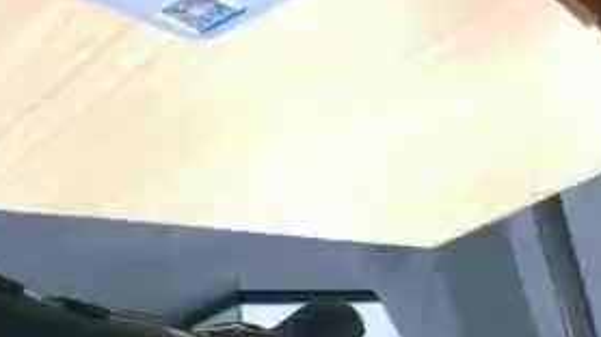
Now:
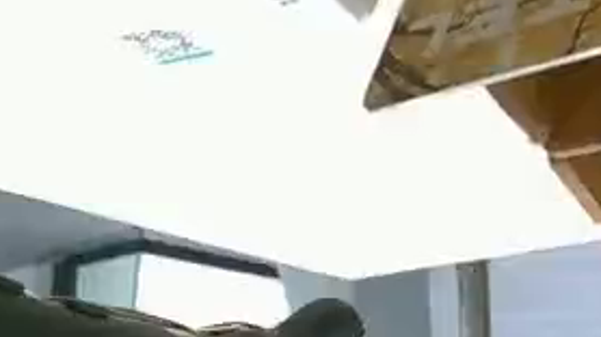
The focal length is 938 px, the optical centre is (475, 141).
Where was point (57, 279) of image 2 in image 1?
out of view
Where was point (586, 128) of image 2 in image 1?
out of view
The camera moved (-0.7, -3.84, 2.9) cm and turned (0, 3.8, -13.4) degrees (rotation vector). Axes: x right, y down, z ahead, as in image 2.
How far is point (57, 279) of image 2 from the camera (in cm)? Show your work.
Match in image 1: out of view, so can't triangulate
Depth ≈ 377.6 cm
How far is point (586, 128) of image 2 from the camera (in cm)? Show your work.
Match in image 1: out of view, so can't triangulate
Depth ≈ 16.9 cm
